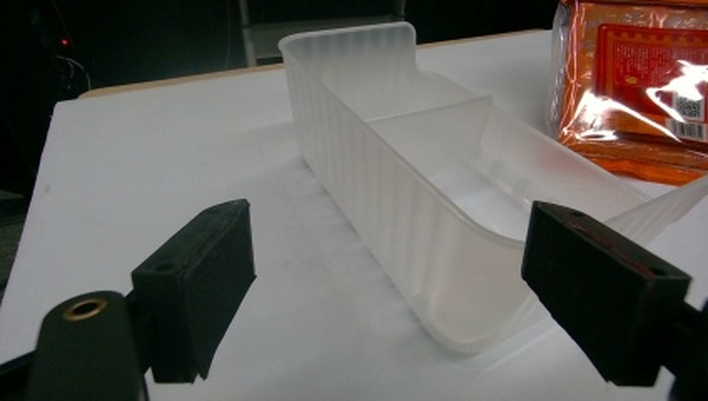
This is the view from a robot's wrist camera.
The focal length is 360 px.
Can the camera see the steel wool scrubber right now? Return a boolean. false
Does this frame include the tray? Return a boolean. true
